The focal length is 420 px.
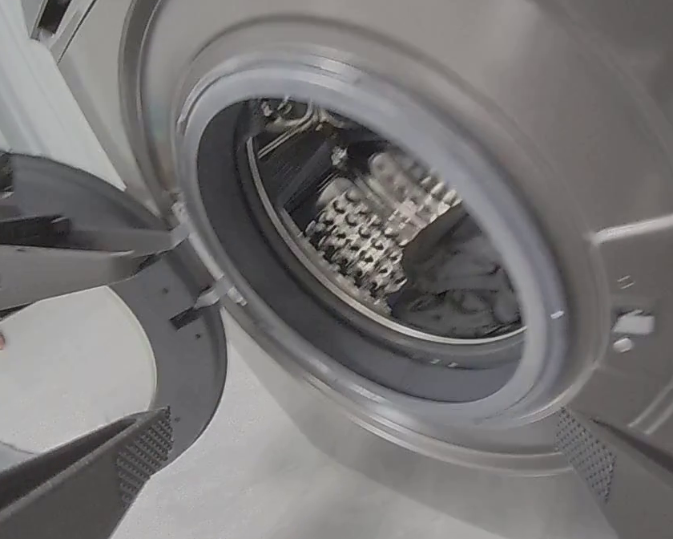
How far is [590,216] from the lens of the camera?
153 millimetres

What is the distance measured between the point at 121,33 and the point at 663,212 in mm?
344

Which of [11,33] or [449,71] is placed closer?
[449,71]

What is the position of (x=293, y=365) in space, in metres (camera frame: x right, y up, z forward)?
(-0.051, -0.113, 0.492)

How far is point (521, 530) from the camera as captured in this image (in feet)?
1.447

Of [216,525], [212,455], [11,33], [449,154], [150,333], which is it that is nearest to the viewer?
[449,154]

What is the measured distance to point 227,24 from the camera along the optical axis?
7.90 inches

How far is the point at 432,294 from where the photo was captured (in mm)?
456

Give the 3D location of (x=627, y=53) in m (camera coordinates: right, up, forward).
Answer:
(0.091, 0.064, 0.100)

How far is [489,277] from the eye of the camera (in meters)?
0.372

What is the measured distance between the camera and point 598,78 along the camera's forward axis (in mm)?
113

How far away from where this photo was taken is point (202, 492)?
78.1 cm

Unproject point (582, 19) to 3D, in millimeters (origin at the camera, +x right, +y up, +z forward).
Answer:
(77, 76, 102)

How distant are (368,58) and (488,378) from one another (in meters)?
0.276

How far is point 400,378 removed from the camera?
40.4 centimetres

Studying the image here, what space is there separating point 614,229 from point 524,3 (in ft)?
0.318

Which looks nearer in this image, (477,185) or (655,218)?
(655,218)

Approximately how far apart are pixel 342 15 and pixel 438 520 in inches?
25.48

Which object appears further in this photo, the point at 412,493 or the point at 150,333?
the point at 412,493

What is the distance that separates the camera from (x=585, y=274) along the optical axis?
0.173 metres

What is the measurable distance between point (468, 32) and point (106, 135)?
40.1 centimetres

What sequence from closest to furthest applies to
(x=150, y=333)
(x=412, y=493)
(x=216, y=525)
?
(x=150, y=333) < (x=412, y=493) < (x=216, y=525)

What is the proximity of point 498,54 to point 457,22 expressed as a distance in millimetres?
19
